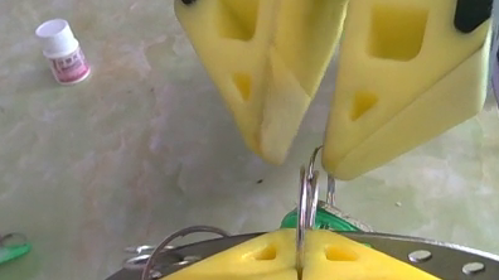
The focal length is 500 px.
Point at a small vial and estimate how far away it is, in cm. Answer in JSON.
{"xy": [63, 54], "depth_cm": 40.4}
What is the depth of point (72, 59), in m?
0.412
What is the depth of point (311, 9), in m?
0.117
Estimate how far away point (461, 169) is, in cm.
31.6
